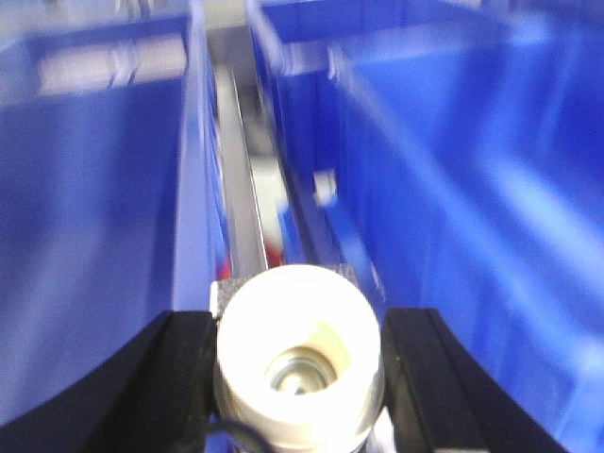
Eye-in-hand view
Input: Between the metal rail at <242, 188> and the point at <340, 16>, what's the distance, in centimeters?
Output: 53.8 cm
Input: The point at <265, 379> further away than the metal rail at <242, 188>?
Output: No
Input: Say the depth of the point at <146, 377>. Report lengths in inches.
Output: 3.3 in
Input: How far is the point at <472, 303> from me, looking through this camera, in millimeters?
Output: 264 mm
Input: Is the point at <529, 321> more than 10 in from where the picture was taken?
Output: No
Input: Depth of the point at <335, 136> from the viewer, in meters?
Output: 0.571 m
